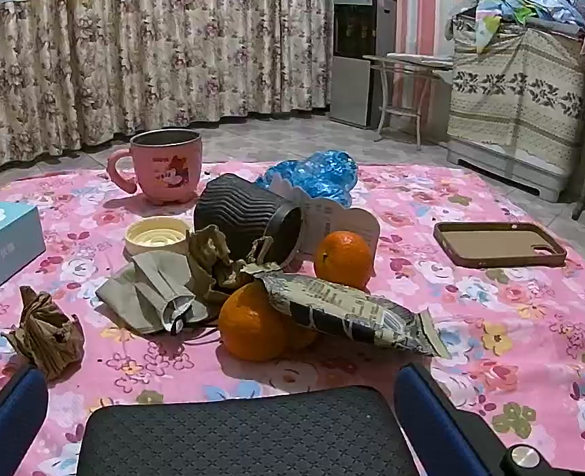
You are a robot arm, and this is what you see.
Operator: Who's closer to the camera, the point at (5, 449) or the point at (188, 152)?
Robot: point at (5, 449)
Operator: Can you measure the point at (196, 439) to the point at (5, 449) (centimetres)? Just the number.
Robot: 11.2
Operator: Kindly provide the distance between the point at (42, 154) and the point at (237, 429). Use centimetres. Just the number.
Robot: 238.9
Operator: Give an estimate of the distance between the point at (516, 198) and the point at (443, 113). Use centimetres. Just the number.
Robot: 90.2
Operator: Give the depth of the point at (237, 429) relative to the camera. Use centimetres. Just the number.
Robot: 17.8
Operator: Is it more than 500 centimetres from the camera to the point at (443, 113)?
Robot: No.
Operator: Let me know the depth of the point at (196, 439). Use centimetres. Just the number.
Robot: 17.0
